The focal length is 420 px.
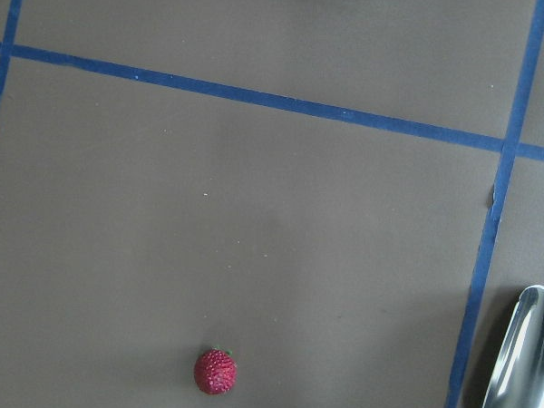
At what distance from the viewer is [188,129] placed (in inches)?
12.78

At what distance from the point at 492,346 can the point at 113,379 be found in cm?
29.0

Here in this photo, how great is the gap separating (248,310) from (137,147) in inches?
6.06

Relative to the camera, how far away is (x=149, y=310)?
329 mm

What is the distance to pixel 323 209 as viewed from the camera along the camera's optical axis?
31.7 centimetres

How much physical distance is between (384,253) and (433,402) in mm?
116

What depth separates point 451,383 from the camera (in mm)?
311

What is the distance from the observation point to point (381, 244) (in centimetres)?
31.4

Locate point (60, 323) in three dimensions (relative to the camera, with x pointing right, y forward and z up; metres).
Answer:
(-0.169, 0.335, -0.095)

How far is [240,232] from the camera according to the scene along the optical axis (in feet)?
1.059

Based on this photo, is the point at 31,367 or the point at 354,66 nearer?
the point at 354,66

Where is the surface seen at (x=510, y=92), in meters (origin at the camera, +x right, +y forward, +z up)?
(0.174, 0.304, 0.081)

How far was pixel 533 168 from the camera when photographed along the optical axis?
0.305 m

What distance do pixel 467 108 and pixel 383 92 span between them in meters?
0.062

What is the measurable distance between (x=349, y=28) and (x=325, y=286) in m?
0.194

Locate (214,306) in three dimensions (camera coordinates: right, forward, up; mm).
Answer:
(-45, 325, -80)

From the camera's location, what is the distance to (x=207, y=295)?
0.326m

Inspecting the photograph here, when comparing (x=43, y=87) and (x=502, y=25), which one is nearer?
(x=502, y=25)

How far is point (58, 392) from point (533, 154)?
408 millimetres

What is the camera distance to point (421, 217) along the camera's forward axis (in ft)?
1.022

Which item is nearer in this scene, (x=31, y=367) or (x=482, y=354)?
(x=482, y=354)
